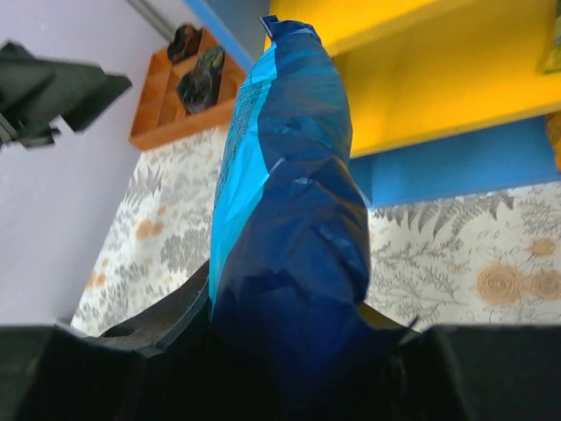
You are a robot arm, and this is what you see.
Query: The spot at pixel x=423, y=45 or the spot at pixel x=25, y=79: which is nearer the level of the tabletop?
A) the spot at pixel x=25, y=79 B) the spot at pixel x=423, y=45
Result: B
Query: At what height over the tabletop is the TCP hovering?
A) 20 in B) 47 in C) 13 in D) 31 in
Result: C
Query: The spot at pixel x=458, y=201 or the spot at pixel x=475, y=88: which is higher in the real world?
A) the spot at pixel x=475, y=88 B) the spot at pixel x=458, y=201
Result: A
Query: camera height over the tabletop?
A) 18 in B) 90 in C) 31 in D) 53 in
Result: A
